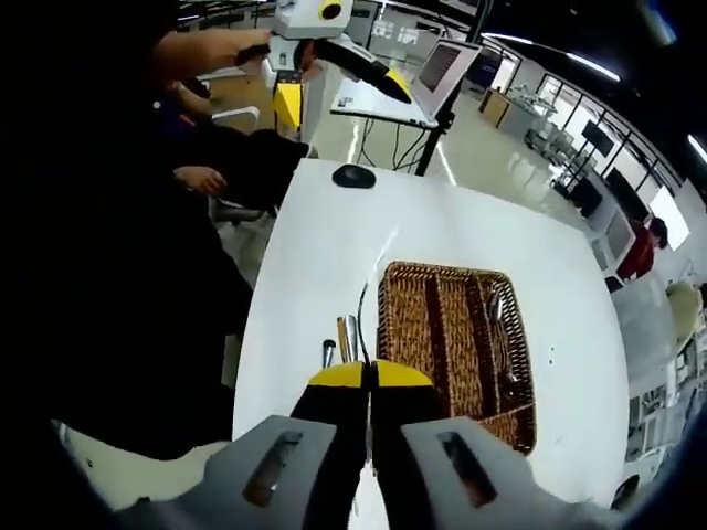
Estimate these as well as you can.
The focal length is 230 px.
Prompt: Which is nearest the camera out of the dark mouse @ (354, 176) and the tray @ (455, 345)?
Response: It's the tray.

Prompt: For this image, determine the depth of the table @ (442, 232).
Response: Around 50.3 centimetres.

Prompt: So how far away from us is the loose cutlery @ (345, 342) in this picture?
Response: I'd estimate 32.9 centimetres.

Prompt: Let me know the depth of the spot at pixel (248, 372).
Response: About 27.2 centimetres.

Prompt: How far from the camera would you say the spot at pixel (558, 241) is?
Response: Close to 62.6 centimetres.

